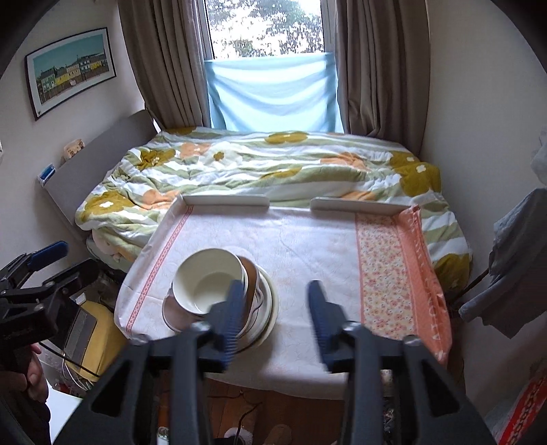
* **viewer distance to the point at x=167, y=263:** 450 mm.
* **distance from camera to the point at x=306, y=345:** 307 mm.
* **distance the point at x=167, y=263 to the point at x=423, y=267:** 568 mm.
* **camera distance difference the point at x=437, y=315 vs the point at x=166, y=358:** 216 mm.
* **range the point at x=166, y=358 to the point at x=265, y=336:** 254 mm.
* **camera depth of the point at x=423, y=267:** 348 mm.
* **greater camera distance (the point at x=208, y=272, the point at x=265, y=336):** The point at x=208, y=272.
